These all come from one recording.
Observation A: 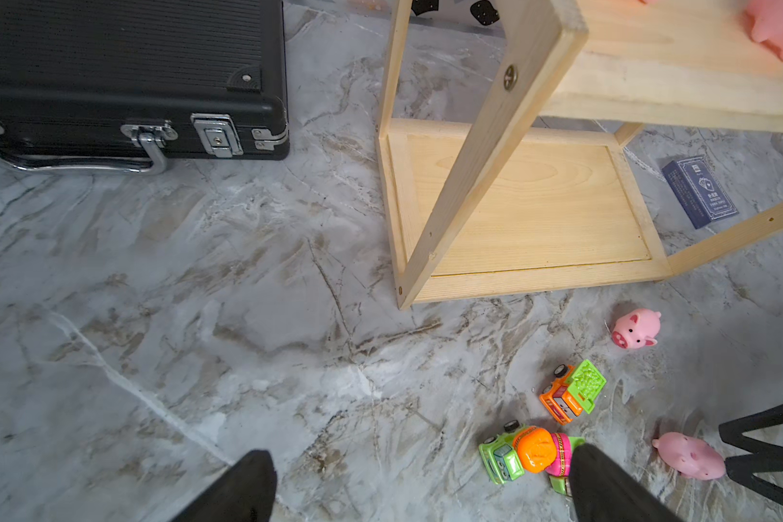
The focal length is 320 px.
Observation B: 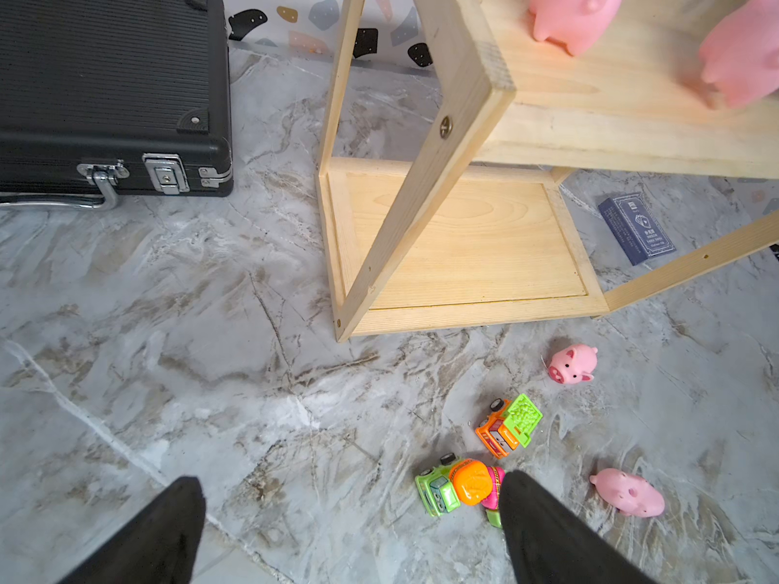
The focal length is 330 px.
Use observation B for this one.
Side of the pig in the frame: right.
